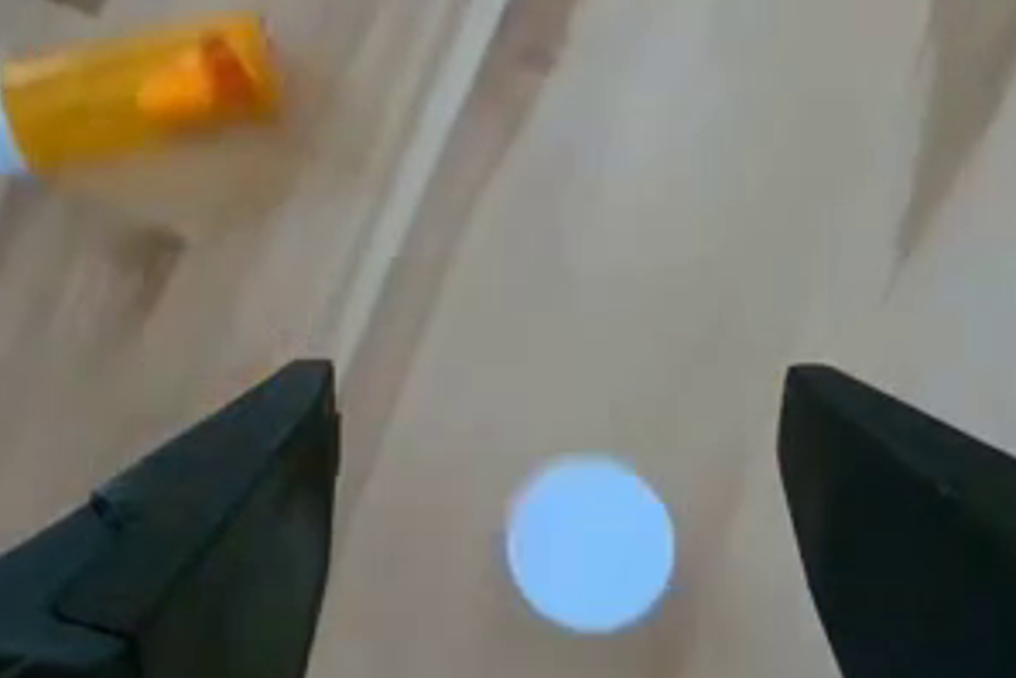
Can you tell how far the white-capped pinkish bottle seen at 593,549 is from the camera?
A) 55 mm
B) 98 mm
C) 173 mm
C

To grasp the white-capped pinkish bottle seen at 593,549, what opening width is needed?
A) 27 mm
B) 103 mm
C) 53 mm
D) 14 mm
A

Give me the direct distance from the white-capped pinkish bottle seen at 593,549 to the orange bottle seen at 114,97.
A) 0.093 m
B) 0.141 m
B

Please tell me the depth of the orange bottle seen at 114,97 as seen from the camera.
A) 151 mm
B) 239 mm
B

